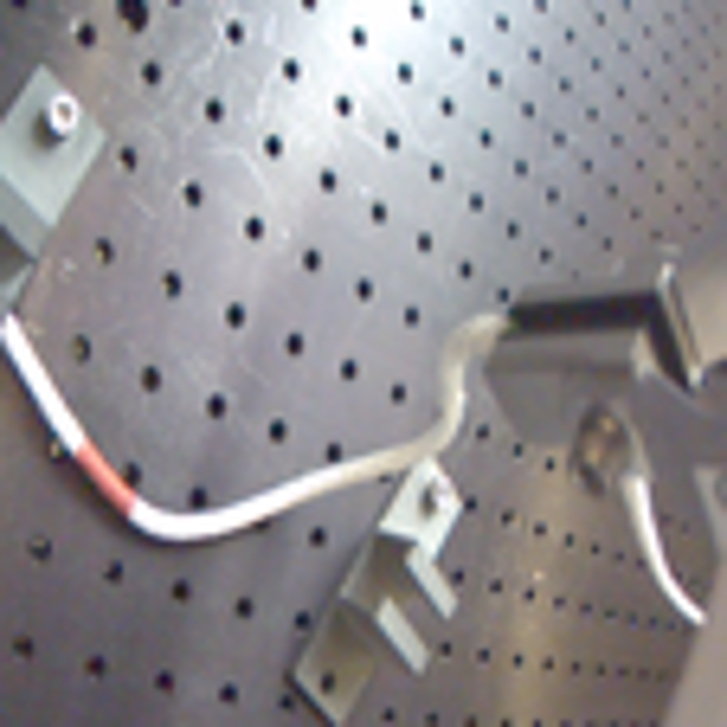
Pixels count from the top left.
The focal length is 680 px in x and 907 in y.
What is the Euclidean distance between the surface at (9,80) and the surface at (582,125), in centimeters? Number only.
28.6
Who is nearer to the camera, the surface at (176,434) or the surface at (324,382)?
surface at (176,434)
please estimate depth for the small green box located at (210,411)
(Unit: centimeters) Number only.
not visible
